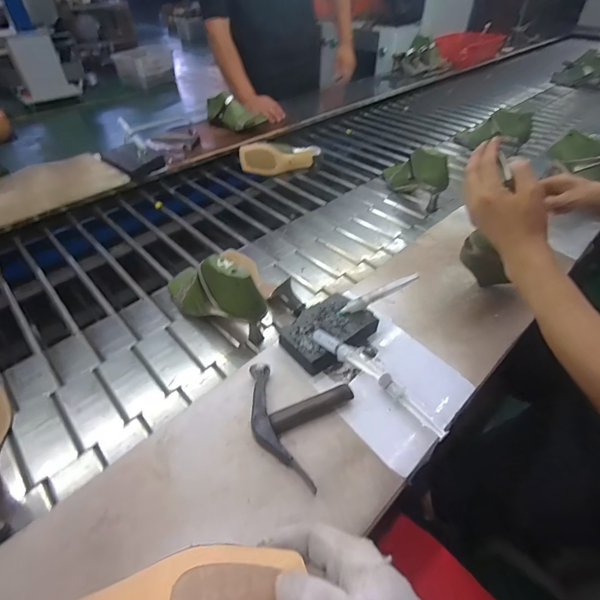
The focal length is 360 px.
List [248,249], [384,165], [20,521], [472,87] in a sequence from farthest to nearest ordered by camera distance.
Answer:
[472,87] > [384,165] > [248,249] > [20,521]

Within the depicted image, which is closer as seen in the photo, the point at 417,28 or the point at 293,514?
the point at 293,514

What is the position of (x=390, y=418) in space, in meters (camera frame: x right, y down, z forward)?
(0.115, 0.151, 0.460)

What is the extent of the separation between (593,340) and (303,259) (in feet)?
1.696

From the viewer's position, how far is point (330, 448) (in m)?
0.436

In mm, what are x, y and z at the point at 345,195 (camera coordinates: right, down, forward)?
(122, -278, 964)

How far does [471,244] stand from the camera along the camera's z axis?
21.87 inches

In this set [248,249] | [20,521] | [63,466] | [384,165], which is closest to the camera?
[20,521]

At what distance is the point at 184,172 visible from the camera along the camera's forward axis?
1110mm

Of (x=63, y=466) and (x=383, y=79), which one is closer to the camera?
(x=63, y=466)

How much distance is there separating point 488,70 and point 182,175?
1.704 meters

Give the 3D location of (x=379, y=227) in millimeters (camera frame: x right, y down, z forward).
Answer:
(195, -178, 891)

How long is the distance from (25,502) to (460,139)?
1.432 m

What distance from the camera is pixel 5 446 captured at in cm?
49.2

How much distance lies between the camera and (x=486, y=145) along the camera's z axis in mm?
466

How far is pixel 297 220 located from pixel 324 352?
47.6cm

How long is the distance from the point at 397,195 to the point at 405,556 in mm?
827

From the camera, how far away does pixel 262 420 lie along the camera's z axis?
0.437 metres

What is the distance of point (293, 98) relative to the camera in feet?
4.901

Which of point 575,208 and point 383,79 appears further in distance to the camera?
point 383,79

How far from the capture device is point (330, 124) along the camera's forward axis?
141.9 centimetres

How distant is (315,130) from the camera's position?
138.3 cm

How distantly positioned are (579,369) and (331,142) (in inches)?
44.35
